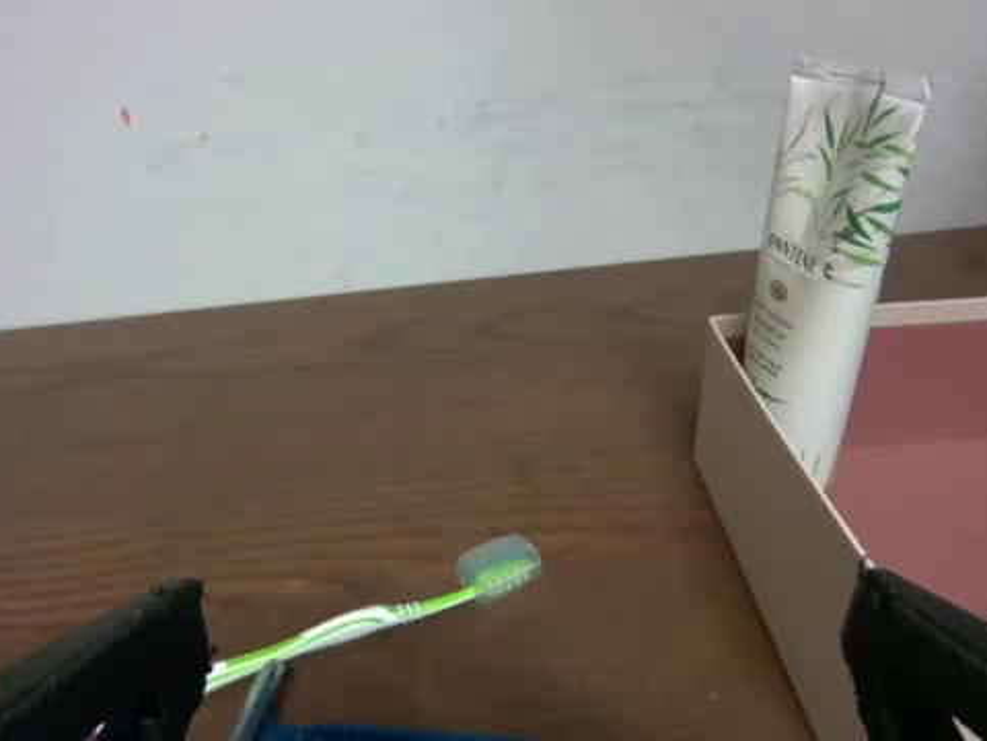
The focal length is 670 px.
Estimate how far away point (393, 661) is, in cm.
28.5
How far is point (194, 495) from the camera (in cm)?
38.4
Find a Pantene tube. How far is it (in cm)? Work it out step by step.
Pixel: (852, 103)
Endpoints: (762, 259), (879, 282)
Span in the image = √((879 - 762)² + (282 - 259)²) = 119 px
Physical span ≈ 4.7 cm
Distance = focal length × physical span / span in the image = 670 × 4.7 / 119 = 26.5 cm
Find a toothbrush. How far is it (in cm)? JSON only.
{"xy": [500, 565], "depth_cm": 31.7}
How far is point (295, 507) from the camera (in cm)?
37.2
